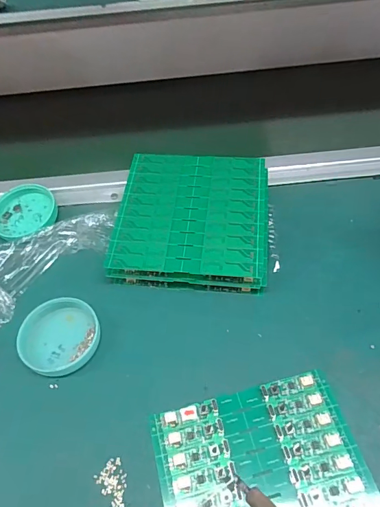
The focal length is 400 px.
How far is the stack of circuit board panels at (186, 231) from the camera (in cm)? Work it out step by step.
Edge pixels: (113, 229), (268, 229)
Physical size ≈ 14.9 cm
Apparent size = 268 − 113 = 155 px
Depth = focal length × physical size / apparent size = 400 × 14.9 / 155 = 38.5 cm
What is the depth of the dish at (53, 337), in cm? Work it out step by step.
Edge pixels: (16, 337), (100, 337)
Physical size ≈ 6.9 cm
Apparent size = 100 − 16 = 84 px
Depth = focal length × physical size / apparent size = 400 × 6.9 / 84 = 32.9 cm
